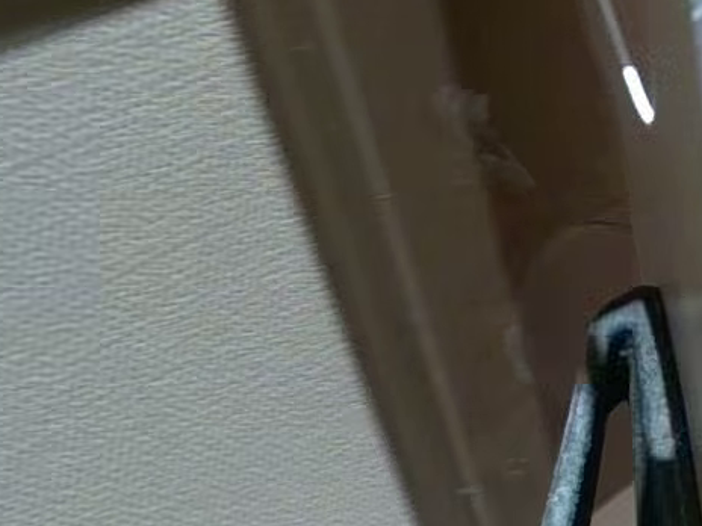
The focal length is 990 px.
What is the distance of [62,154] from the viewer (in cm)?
15.5

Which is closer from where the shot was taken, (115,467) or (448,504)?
(115,467)

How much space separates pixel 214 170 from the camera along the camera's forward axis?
16.3cm

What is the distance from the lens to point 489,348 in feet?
0.621

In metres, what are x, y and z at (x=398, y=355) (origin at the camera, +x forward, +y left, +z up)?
(0.185, -0.009, -0.017)

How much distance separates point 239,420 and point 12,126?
5.9 cm

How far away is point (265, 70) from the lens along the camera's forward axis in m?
0.159

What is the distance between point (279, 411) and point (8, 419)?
0.139ft

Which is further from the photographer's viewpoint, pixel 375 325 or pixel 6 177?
pixel 375 325

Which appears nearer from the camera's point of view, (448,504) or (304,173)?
(304,173)

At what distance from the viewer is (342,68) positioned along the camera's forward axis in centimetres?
16.1

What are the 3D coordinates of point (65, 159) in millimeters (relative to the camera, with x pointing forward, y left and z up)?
(156, 39, 14)

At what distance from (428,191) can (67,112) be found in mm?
56

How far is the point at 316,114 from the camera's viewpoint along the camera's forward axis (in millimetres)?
163

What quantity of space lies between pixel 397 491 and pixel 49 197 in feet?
0.279

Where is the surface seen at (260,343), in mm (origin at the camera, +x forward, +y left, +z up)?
(176, 15, -14)

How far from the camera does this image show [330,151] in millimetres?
167

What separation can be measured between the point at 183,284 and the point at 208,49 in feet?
0.122

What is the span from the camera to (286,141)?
16.5cm

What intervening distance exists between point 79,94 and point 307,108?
0.032 meters

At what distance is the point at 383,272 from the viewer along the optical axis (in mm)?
177
